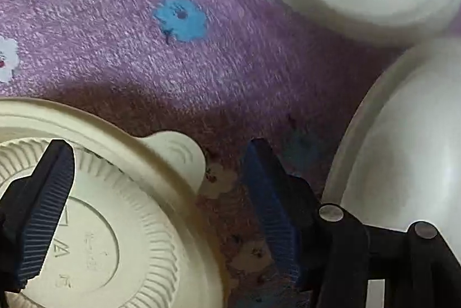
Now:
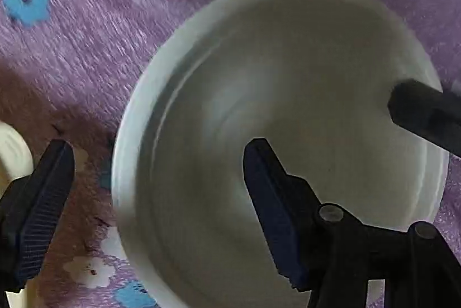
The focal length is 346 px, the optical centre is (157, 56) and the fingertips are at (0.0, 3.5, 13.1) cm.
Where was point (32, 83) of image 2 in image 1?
[187, 103]
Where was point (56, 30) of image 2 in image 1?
[214, 51]
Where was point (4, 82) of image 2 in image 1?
[154, 100]
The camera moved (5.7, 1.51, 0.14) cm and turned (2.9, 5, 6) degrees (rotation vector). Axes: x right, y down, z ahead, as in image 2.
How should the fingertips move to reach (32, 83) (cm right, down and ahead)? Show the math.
Match in image 1: (187, 103)
Lens distortion: small
Corrected for the turn = (187, 103) rotated by (-2.9, -5, -6) degrees = (163, 119)
Parallax in x = 163 - 32 = 131 px
Pixels from centre = 163 - 157 = 6 px
Depth = (focal length * move right - pixels from centre * move ahead) / parallax = (346 * 5.7 - 6 * 0.14) / 131 = (1972.2 - 0.84) / 131 = 1971.36 / 131 = 15.0 cm
Right of the camera ~ -5.7 cm
Down from the camera ~ 1.2 cm
Offset = (right, down, depth) - fingertips = (-5.7, 1.2, 15.0) - (0.0, 3.5, 13.1) = (-5.7, -2.3, 1.9) cm
If I closed now, would that point be between the fingertips? no
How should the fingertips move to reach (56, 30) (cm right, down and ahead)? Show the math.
Match in image 1: (214, 51)
Lens distortion: small
Corrected for the turn = (214, 51) rotated by (-2.9, -5, -6) degrees = (183, 64)
Parallax in x = 183 - 56 = 127 px
Pixels from centre = 183 - 157 = 26 px
Depth = (focal length * move right - pixels from centre * move ahead) / parallax = (346 * 5.7 - 26 * 0.14) / 127 = (1972.2 - 3.64) / 127 = 1968.56 / 127 = 15.5 cm
Right of the camera ~ -4.7 cm
Down from the camera ~ -1.2 cm
Offset = (right, down, depth) - fingertips = (-4.7, -1.2, 15.5) - (0.0, 3.5, 13.1) = (-4.7, -4.7, 2.4) cm
If I closed now, would that point be between the fingertips? no
